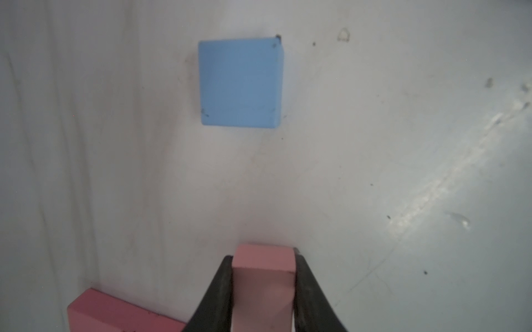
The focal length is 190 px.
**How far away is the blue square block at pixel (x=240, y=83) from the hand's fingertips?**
82 mm

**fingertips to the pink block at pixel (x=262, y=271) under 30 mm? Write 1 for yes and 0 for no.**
1

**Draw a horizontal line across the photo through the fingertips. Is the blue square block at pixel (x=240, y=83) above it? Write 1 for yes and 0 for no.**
1

